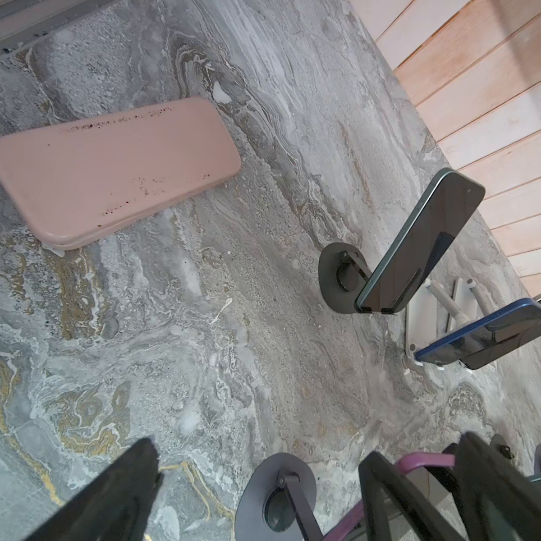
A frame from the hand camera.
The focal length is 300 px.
Query: How far must the fingertips go to be at the phone at (448, 204)?
Result: about 9.5 inches
Query: Estimate how far the pink case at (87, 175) sits to the left or right of the gripper tips.
Result: left by 5.8 inches
Query: How far in front of the tool tip does the pink case sit along the tool axis, ignoring sideways offset?
Result: about 6.2 inches
Query: Up or down relative to the camera picture to get the arm pointing at the pink case?
Result: up
